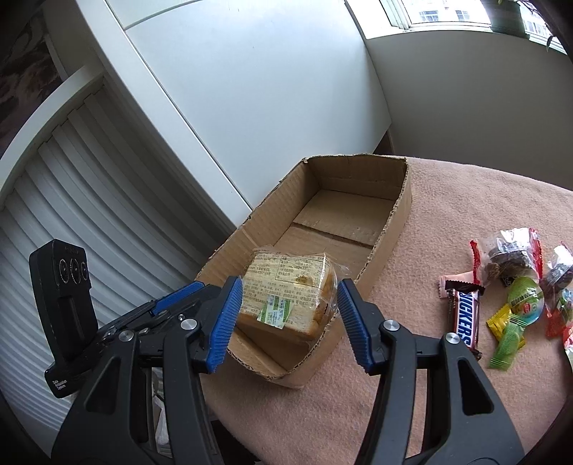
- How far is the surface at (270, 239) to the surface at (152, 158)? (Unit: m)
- Around 0.25 metres
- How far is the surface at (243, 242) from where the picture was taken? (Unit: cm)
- Around 28 centimetres
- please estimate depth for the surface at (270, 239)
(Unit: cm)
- Around 30 centimetres
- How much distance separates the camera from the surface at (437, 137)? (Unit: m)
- Around 0.57 metres
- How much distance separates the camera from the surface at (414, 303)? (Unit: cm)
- Around 17 centimetres
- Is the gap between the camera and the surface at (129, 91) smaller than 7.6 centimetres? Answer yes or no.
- No
